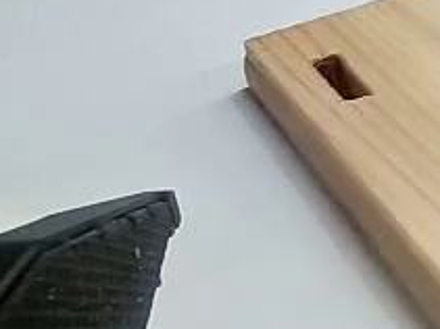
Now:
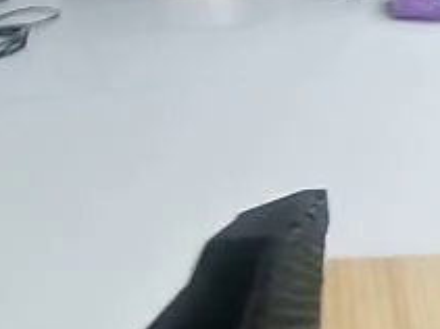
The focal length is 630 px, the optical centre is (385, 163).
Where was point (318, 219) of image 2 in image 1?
on the gripper
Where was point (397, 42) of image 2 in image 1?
out of view
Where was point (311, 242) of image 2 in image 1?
on the gripper
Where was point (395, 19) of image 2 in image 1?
out of view
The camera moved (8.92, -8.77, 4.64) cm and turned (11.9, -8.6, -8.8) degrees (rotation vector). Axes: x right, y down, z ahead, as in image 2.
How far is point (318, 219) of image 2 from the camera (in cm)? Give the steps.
Same point in image 1: it moves with the camera, so can't triangulate
Depth ≈ 9.0 cm
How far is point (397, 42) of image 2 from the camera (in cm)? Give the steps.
Same point in image 1: out of view, so can't triangulate
Depth ≈ 66.8 cm
